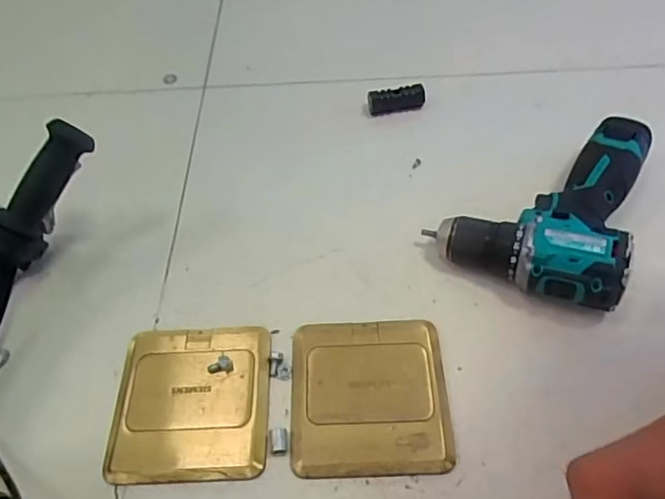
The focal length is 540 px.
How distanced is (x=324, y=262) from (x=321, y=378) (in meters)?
0.118

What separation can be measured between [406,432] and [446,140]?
1.059 ft

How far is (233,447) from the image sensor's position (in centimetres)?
39.7

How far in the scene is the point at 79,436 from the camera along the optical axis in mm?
412

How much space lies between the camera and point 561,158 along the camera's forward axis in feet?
1.888

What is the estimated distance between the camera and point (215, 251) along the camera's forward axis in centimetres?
51.1

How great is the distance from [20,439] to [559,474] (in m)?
0.396

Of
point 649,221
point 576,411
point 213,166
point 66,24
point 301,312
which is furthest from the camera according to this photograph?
point 66,24

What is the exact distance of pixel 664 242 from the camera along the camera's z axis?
49.8 cm

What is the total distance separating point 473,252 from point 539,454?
0.165 metres

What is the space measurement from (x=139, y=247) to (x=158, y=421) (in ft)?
0.572

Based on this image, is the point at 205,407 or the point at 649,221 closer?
the point at 205,407

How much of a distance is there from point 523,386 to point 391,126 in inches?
12.46

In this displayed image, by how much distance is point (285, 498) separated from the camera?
383mm

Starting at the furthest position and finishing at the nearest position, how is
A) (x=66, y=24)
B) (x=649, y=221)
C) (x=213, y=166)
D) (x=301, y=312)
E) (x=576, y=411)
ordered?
1. (x=66, y=24)
2. (x=213, y=166)
3. (x=649, y=221)
4. (x=301, y=312)
5. (x=576, y=411)

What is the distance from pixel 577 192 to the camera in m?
0.479

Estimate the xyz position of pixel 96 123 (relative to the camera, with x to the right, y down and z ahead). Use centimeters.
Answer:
(-26.7, -14.3, 61.5)

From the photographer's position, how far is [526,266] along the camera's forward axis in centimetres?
43.6

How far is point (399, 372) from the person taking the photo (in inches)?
16.72

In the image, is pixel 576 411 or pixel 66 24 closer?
pixel 576 411

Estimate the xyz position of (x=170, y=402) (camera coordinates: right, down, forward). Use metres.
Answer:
(-0.125, 0.118, 0.420)

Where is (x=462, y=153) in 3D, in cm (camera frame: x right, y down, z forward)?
(13.9, -10.2, 57.7)

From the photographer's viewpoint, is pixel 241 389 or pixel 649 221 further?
pixel 649 221
